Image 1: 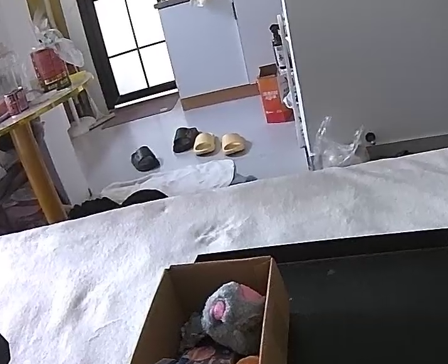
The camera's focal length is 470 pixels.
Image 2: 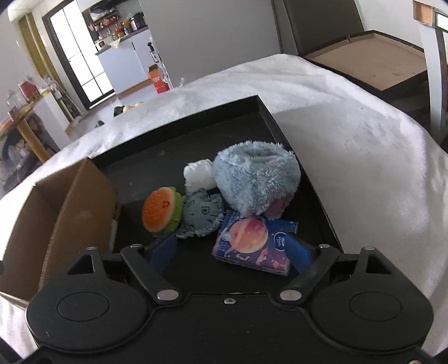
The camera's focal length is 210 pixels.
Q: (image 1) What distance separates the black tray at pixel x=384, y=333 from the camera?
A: From the lens, the black tray at pixel x=384, y=333 is about 50 cm away.
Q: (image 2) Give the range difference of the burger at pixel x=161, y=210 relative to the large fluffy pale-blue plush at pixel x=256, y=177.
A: Relative to the camera, the burger at pixel x=161, y=210 is deeper than the large fluffy pale-blue plush at pixel x=256, y=177 by 4 cm.
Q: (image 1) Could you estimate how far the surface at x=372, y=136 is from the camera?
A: The estimated depth of the surface at x=372, y=136 from the camera is 172 cm.
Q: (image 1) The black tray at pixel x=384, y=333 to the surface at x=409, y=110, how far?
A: The distance of the black tray at pixel x=384, y=333 from the surface at x=409, y=110 is about 137 cm.
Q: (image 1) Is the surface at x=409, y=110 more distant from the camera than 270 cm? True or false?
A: false
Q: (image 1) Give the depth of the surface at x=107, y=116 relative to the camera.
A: From the lens, the surface at x=107, y=116 is about 332 cm away.
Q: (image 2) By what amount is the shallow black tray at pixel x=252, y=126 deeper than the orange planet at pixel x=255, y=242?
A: The depth offset of the shallow black tray at pixel x=252, y=126 relative to the orange planet at pixel x=255, y=242 is 14 cm.
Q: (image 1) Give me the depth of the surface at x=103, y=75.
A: Looking through the camera, the surface at x=103, y=75 is about 333 cm away.
